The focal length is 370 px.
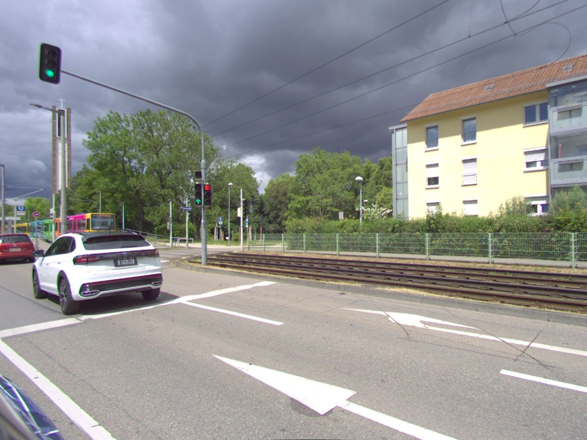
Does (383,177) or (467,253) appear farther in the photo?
(383,177)

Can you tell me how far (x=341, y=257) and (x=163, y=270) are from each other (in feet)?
41.9

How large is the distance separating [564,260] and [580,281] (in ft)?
16.7

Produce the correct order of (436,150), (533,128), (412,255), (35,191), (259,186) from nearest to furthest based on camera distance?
(412,255)
(533,128)
(436,150)
(35,191)
(259,186)

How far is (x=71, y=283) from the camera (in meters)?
6.90

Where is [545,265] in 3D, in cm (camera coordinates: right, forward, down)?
(831, 1167, 147)

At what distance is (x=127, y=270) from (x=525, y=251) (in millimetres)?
14433

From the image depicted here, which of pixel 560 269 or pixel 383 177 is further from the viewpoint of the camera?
pixel 383 177

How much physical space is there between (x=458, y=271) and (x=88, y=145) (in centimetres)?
4832

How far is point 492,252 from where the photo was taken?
42.2ft

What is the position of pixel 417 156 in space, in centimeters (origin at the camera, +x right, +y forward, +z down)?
(885, 2564, -443)

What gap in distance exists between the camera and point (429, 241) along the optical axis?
1476cm

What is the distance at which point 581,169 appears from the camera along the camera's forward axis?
1751 cm

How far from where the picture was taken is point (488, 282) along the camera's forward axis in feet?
28.9

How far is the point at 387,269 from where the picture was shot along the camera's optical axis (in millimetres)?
12789

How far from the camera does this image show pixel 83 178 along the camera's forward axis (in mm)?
67841

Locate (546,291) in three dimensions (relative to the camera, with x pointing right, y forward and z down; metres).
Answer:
(5.59, 7.83, 1.54)

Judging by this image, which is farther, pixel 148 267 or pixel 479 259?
pixel 479 259

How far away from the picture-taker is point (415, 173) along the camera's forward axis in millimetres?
25809

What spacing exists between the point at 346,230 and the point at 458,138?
33.0 ft

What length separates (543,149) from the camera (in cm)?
2028

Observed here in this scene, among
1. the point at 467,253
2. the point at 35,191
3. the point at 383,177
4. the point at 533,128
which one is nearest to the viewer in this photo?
the point at 467,253

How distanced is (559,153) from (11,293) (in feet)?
81.3
